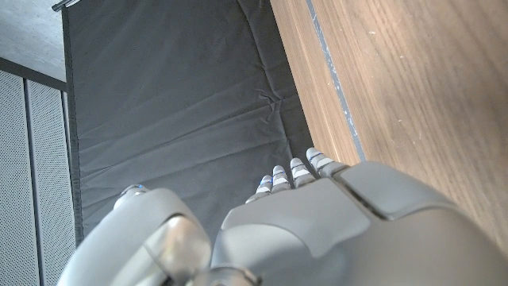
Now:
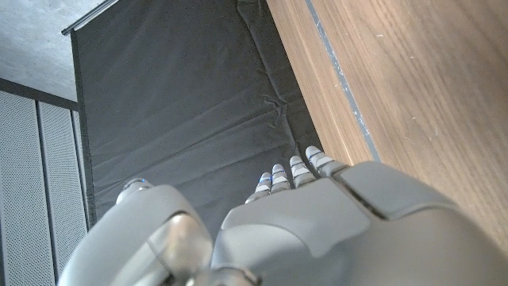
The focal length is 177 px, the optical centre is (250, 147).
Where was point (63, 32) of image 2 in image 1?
[53, 7]
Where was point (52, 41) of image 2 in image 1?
[42, 17]
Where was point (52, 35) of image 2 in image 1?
[43, 10]
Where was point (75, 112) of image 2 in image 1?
[64, 93]
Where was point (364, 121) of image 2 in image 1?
[353, 122]
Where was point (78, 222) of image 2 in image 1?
[65, 208]
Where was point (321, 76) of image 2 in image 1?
[315, 73]
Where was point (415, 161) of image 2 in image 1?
[398, 165]
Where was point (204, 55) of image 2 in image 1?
[200, 43]
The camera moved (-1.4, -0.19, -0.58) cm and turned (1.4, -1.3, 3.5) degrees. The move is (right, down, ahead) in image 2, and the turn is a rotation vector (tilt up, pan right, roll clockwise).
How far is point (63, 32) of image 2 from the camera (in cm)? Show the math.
Same point in image 1: (53, 7)
Lens distortion: small, but non-square pixels can throw off triangulation
Estimated depth ≈ 84.9 cm
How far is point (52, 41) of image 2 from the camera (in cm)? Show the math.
Same point in image 1: (42, 17)
Lens distortion: small, but non-square pixels can throw off triangulation
Estimated depth ≈ 91.2 cm
